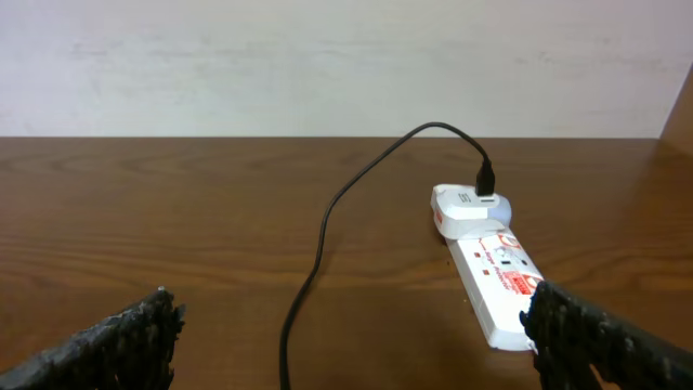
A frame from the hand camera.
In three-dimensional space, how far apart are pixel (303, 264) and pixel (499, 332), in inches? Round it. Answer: I'd say 7 in.
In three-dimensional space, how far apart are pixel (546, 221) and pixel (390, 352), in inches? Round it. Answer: I'd say 10 in.
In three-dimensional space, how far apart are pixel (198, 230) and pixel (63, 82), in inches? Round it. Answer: I'd say 16 in.
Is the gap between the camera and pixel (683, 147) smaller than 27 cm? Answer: No
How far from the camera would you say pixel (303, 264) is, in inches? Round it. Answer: Depth: 14 in.
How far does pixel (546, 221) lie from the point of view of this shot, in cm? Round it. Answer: Somewhere near 40 cm.
